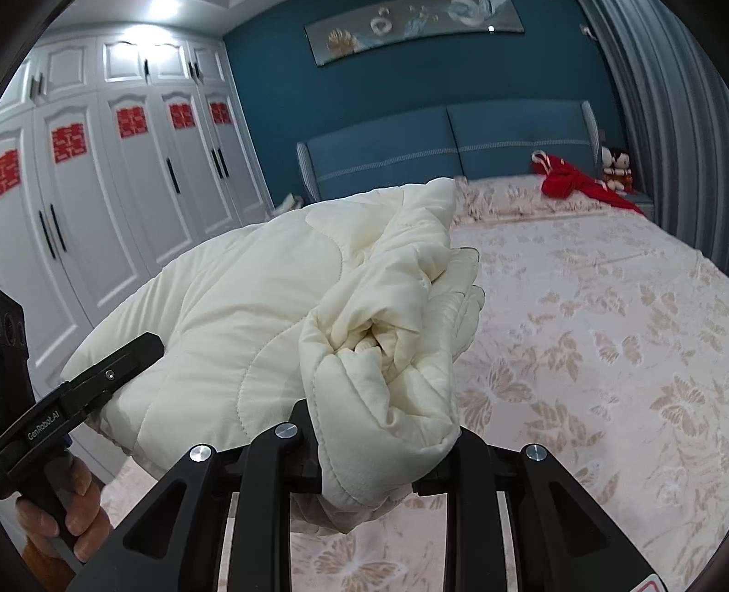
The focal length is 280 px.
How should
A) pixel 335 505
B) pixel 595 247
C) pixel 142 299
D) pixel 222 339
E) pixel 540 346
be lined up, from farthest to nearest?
pixel 595 247
pixel 540 346
pixel 142 299
pixel 222 339
pixel 335 505

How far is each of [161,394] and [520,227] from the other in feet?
4.032

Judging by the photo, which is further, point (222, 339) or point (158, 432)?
point (222, 339)

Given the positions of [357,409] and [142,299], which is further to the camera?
[142,299]

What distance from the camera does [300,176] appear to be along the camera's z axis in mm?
1890

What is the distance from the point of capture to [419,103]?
142.9 cm

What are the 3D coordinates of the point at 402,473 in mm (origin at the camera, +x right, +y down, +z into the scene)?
(10, 46, 63)

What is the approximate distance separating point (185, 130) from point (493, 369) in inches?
74.37

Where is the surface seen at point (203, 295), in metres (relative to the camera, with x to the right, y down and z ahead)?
(-0.100, -0.001, 0.157)

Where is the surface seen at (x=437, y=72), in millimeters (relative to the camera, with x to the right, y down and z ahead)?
(442, -1385, 1316)

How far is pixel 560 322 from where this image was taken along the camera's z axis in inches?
19.48

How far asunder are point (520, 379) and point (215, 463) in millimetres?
475

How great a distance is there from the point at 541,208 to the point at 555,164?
0.371 meters

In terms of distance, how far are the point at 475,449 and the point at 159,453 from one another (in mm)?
128

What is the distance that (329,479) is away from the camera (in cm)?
6.8

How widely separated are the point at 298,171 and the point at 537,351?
6.241 feet

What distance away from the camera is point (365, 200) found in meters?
0.186

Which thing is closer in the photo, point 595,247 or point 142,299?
point 142,299

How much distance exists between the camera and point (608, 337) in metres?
0.408

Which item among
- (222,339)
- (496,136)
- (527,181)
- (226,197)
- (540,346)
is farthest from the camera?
(226,197)

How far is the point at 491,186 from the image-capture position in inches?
47.67

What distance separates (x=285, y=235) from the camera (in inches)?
7.11

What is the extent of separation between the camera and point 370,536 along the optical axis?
0.262 m
